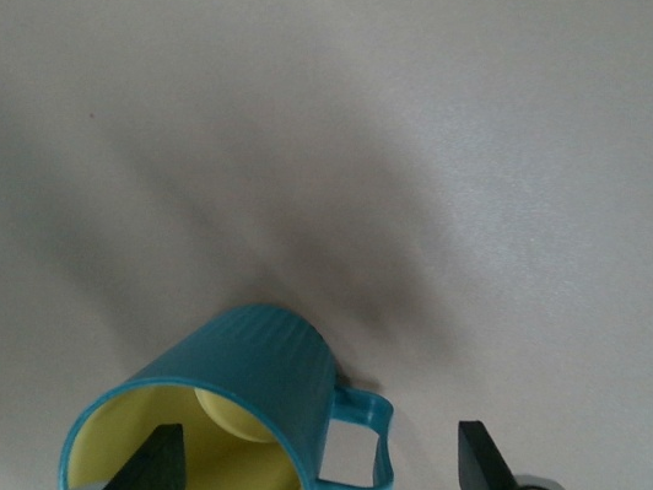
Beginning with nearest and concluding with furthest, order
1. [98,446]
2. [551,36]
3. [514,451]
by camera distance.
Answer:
[98,446]
[551,36]
[514,451]

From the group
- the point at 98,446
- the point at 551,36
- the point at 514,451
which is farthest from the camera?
the point at 514,451

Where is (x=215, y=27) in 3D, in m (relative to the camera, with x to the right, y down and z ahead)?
(-0.049, -0.097, 0.216)

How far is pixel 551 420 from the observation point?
22.0 centimetres

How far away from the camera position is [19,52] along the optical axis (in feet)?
0.753

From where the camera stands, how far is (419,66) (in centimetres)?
20.6

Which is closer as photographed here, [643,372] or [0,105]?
[643,372]

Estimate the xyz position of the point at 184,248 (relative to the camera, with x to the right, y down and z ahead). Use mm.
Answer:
(-68, 2, 233)

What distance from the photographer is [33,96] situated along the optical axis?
232 mm

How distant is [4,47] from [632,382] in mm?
333

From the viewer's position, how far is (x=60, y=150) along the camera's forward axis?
234 mm

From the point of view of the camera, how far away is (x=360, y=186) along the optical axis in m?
0.217

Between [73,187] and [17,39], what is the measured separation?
0.070 metres

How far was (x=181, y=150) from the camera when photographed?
0.741ft

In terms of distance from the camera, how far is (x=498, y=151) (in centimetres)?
20.7

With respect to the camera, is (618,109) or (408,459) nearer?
(618,109)

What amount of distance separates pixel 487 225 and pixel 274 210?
0.098 meters

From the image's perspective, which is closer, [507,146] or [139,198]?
[507,146]

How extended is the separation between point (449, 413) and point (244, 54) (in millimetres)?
193

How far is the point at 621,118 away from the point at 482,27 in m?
0.071

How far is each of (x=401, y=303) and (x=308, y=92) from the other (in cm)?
10.5

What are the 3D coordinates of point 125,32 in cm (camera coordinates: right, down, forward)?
(-9.1, -9.6, 22.2)

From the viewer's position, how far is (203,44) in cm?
21.8
